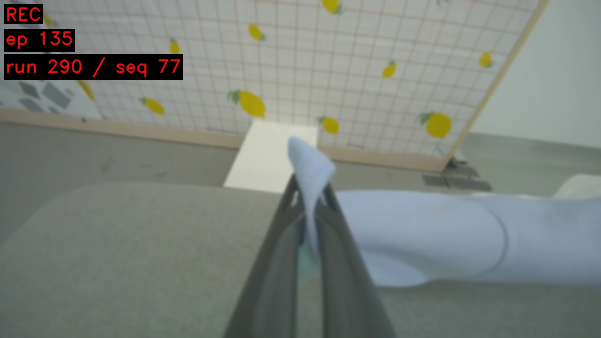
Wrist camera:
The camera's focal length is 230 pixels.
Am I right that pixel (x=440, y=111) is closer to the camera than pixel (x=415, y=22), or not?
No
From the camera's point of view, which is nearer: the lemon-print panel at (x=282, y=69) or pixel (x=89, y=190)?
Pixel (x=89, y=190)
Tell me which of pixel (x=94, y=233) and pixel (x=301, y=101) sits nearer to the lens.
Pixel (x=94, y=233)
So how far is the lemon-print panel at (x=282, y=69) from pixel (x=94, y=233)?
Roughly 55.4 centimeters
